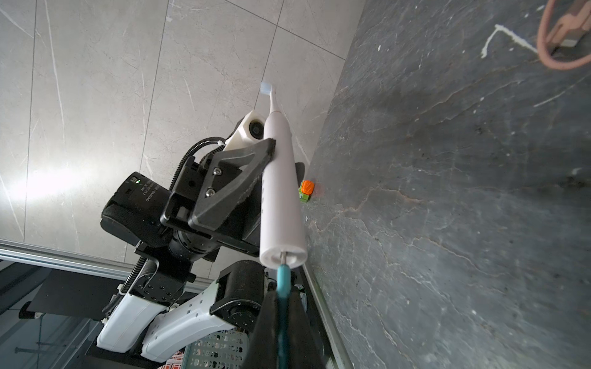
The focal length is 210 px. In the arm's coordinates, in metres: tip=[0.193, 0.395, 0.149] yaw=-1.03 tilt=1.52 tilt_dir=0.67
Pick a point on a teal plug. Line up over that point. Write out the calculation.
Teal plug: pixel (284, 278)
Going straight down, the gripper lands at: (498, 352)
Error right in the image ~ 0.011 m, after correcting for the viewing angle (in raw pixels, the point is left of the landing spot)
Error up in the image ~ 0.004 m
Image right, in the arm's axes = (cos(yaw), sin(yaw)) = (cos(-1.03), sin(-1.03)) = (0.515, -0.857)
Image up, in the arm's axes = (-sin(yaw), cos(yaw)) = (0.857, 0.515)
Move = error right * image right + error up * image up = 0.011 * (0.515, -0.857) + 0.004 * (0.857, 0.515) = (0.009, -0.007) m
Goal = tip + move = (0.193, 0.395) + (0.009, -0.007) = (0.202, 0.388) m
Distance to move = sqrt(0.009**2 + (-0.007)**2) = 0.011 m
Already lined up (within 0.02 m)? 0.011 < 0.02, so yes
